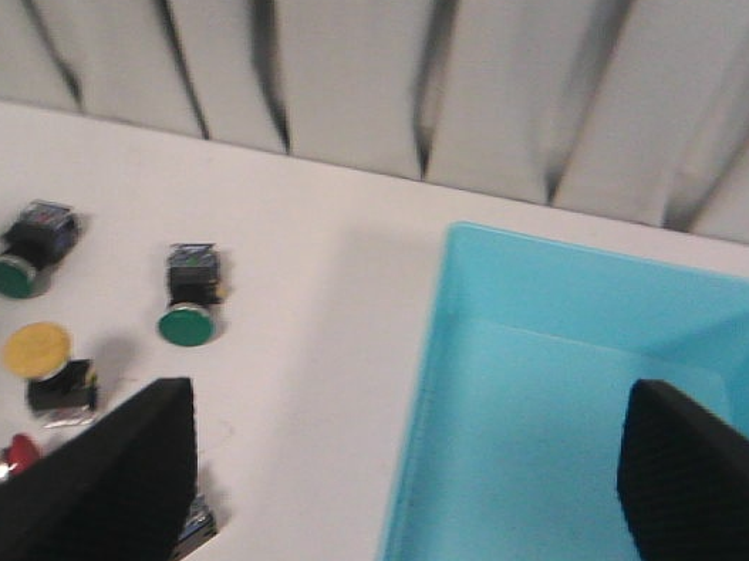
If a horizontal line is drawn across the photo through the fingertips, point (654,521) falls below it.
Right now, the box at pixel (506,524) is 14.4 in from the gripper tips.
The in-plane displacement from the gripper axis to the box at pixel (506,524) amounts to 2.4 in to the right and 9.7 in down.
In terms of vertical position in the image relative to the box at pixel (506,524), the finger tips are further up.
